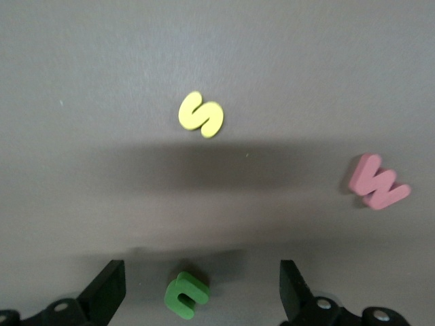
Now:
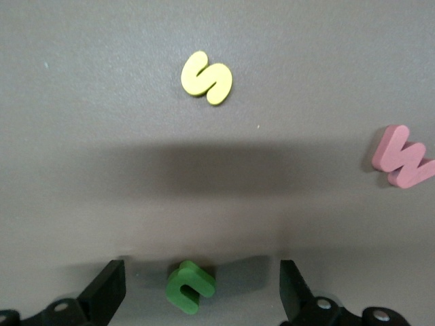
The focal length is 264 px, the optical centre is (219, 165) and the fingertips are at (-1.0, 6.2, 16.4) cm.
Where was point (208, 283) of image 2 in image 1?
[203, 292]
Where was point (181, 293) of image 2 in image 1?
[178, 300]
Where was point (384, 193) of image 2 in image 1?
[360, 212]
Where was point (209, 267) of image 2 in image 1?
[204, 274]
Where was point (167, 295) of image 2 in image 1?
[166, 302]
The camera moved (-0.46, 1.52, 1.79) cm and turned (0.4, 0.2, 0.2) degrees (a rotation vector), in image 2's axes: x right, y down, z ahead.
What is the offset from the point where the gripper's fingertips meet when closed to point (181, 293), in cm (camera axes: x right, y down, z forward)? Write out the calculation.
Same point in image 1: (178, 300)
Lens distortion: small
Without the rotation = (178, 300) rotated by (-0.4, -0.2, -0.2) degrees = (177, 303)
Shift in y = 303 - 293 = 10 px
Pixels from centre = 303 - 165 = 138 px
Depth = (focal length * move down - pixels from centre * move ahead) / shift = (264 * 1.52 - 138 * 1.79) / 10 = (401.28 - 247.02) / 10 = 154.26 / 10 = 15.4 cm
Right of the camera = (x - centre x) * depth / focal length = (181 - 219) * 15.4 / 264 = -2.2 cm
Down from the camera = (y - centre y) * depth / focal length = (293 - 165) * 15.4 / 264 = 7.5 cm
From the fingertips = (right, down, depth) - fingertips = (-2.2, 7.5, 15.4) - (-1.0, 6.2, 16.4) = (-1.2, 1.3, -1.0) cm
Between the fingers? maybe
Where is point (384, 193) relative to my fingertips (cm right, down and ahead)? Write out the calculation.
Same point in image 1: (360, 212)
Lens distortion: small
Without the rotation = (360, 212) rotated by (-0.4, -0.2, -0.2) degrees = (359, 213)
Shift in x = 359 - 384 = -25 px
Pixels from centre = 359 - 219 = 140 px
Depth = (focal length * move right - pixels from centre * move ahead) / shift = (264 * (-0.46) - 140 * 1.79) / (-25) = (-121.44 - 250.6) / (-25) = -372.04 / (-25) = 14.9 cm
Right of the camera = (x - centre x) * depth / focal length = (384 - 219) * 14.9 / 264 = 9.3 cm
Down from the camera = (y - centre y) * depth / focal length = (193 - 165) * 14.9 / 264 = 1.6 cm
From the fingertips = (right, down, depth) - fingertips = (9.3, 1.6, 14.9) - (-1.0, 6.2, 16.4) = (10.3, -4.6, -1.5) cm
Between the fingers? no
